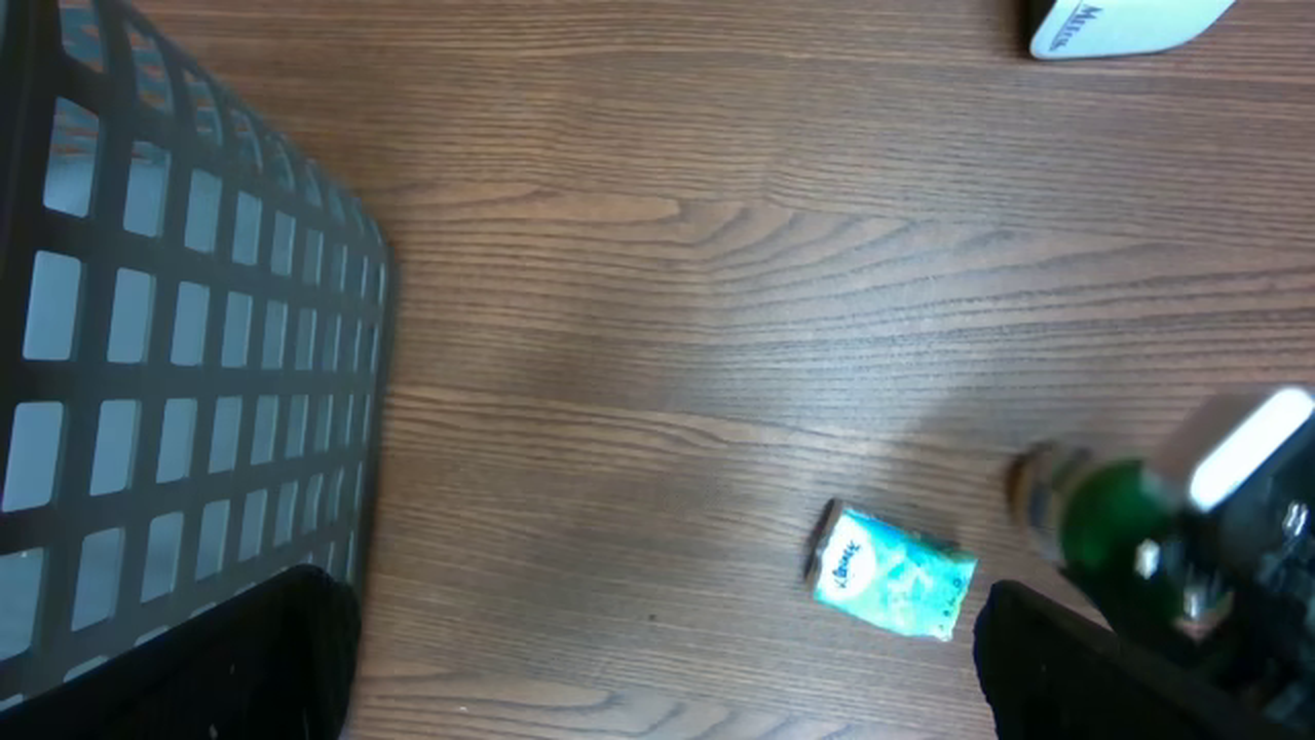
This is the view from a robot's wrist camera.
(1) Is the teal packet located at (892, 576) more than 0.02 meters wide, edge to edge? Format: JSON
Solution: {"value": true}
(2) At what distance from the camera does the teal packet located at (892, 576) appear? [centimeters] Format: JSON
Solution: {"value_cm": 34.3}
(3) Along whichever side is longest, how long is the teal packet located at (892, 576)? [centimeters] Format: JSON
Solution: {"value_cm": 7.5}
